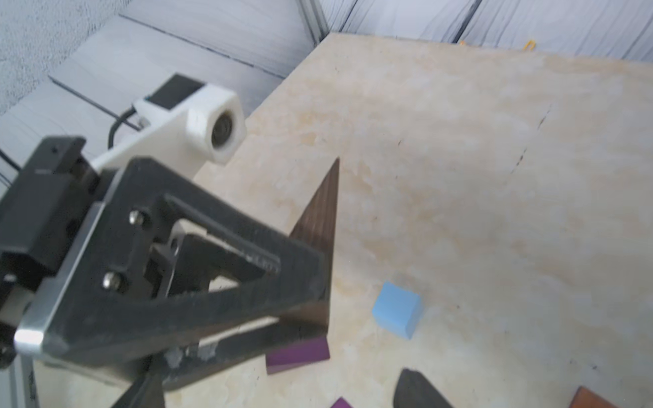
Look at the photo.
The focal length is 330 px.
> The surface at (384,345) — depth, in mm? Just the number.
303
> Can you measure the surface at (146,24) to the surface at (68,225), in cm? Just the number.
50.4
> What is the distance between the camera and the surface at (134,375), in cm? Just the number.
11.6
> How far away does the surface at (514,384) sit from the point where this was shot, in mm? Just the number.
264
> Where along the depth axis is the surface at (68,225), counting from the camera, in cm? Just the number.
9.7
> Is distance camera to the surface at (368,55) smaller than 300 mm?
No.
